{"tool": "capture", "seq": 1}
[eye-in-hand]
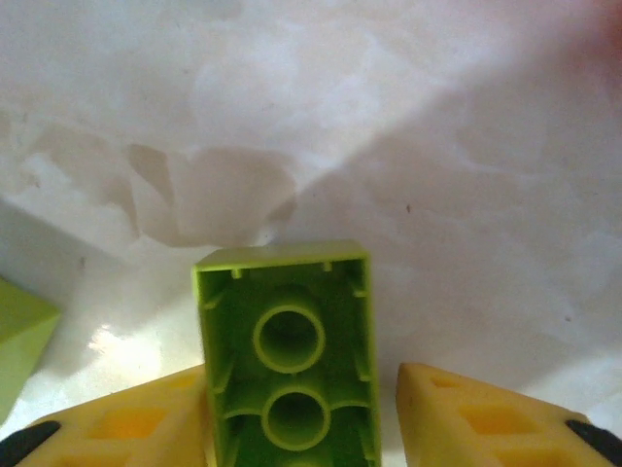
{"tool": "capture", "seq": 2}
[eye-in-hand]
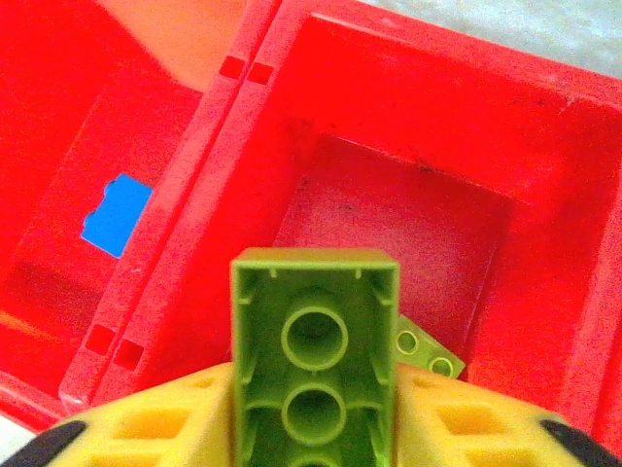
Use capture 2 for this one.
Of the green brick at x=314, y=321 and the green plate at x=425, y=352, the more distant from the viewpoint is the green plate.
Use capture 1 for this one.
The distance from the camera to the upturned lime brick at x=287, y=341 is 8.2 cm.
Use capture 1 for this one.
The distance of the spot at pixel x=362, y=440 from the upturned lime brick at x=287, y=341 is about 2.5 cm.
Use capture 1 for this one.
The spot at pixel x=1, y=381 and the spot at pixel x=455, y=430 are 8.9 cm apart.
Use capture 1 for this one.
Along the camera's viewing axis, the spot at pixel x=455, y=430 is 6.3 cm out.
